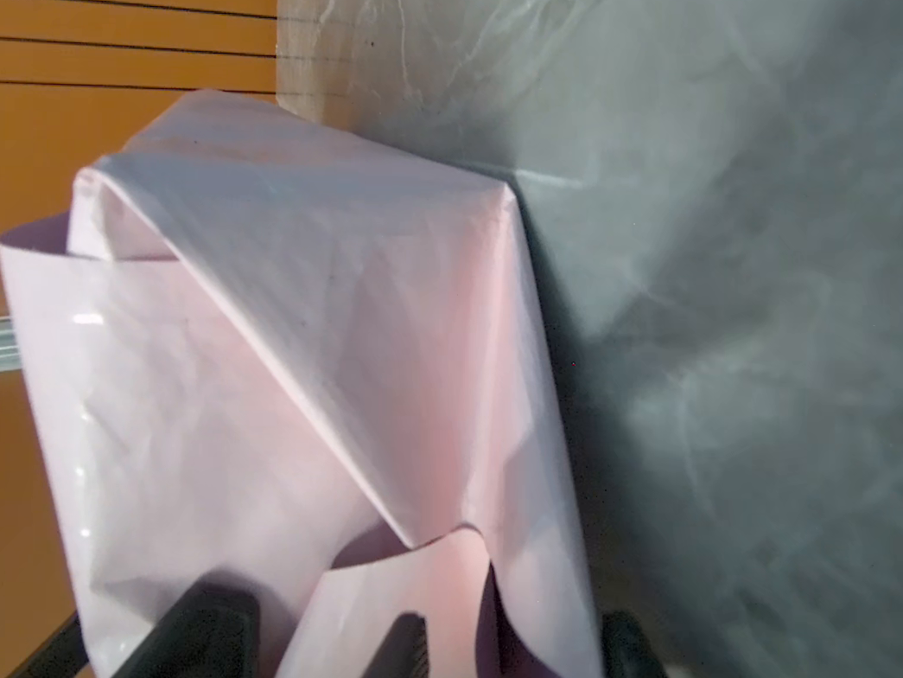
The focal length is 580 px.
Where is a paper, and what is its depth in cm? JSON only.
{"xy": [274, 298], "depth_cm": 9.5}
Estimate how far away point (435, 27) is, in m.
0.161
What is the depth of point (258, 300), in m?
0.094
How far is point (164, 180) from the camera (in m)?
0.091
